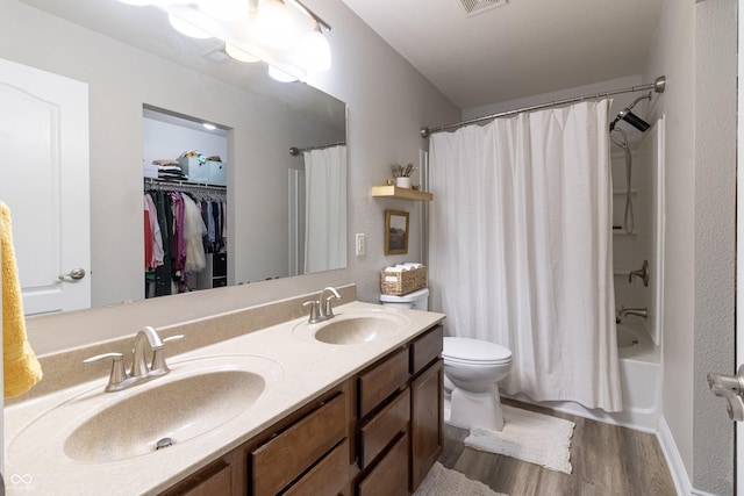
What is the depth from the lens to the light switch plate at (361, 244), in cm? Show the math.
Edge pixels: (360, 233), (360, 256)
Physical size across the line of sight ≈ 13.5 cm
Size in the image = 256 − 233 = 23 px
Focal length ≈ 340 px
Depth = focal length × physical size ÷ size in the image = 340 × 13.5 ÷ 23 = 199.6 cm
